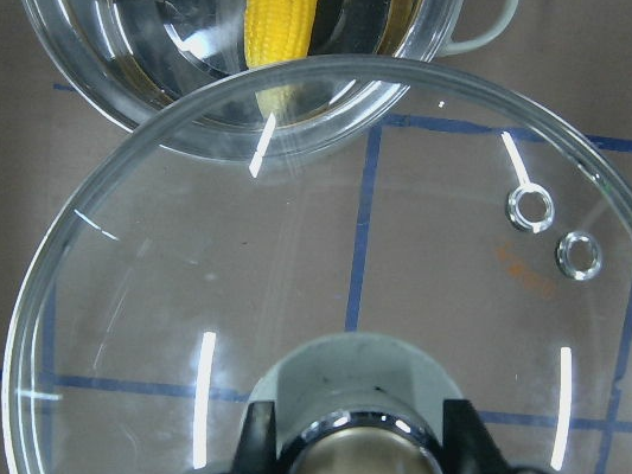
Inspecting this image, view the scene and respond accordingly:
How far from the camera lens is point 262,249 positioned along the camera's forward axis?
1.372 feet

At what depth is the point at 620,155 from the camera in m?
0.440

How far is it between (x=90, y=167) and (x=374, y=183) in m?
0.221

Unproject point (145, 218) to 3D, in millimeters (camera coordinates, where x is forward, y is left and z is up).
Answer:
(376, 116, 13)

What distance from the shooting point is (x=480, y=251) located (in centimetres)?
44.6

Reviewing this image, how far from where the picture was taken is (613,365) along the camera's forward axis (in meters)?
0.465

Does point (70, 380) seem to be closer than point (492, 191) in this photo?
Yes

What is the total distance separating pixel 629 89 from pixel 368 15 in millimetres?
220

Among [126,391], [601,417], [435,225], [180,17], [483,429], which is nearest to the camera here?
[483,429]

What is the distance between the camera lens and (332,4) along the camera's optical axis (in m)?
0.387

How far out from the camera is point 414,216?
0.441m

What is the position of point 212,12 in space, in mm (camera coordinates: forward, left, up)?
(386, 72, 158)

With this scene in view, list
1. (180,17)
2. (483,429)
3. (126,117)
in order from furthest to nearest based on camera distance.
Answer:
(180,17), (126,117), (483,429)

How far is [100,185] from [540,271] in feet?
1.210

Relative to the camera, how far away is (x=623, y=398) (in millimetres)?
470

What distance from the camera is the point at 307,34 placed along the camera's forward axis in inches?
13.17

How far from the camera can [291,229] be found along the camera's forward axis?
1.412ft

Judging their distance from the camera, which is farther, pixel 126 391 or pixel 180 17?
pixel 126 391

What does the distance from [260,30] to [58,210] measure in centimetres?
22.3

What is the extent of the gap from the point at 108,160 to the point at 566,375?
16.46 inches

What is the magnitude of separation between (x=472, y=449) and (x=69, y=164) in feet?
1.282

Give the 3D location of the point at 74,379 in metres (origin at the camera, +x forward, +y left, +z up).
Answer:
(0.398, 0.174, -0.103)

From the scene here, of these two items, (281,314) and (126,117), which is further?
(281,314)
